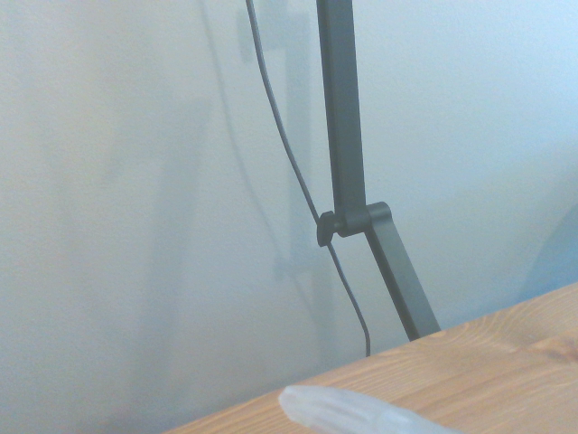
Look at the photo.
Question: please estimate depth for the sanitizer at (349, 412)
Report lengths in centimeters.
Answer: ~36cm

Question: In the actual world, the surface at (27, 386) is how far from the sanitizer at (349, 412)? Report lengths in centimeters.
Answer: ~44cm

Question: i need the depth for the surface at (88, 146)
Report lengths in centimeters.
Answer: ~55cm

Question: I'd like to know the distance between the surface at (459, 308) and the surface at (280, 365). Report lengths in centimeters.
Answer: ~33cm

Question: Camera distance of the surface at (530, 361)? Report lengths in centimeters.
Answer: ~41cm

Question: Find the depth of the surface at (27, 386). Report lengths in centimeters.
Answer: ~63cm

